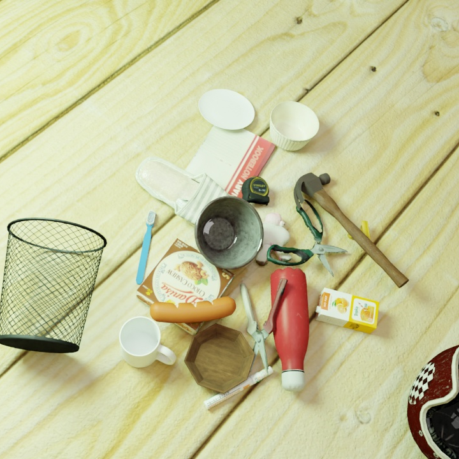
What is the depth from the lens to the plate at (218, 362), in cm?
112.2
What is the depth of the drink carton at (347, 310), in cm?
119.2
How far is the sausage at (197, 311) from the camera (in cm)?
110.9
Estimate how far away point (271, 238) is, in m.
1.226
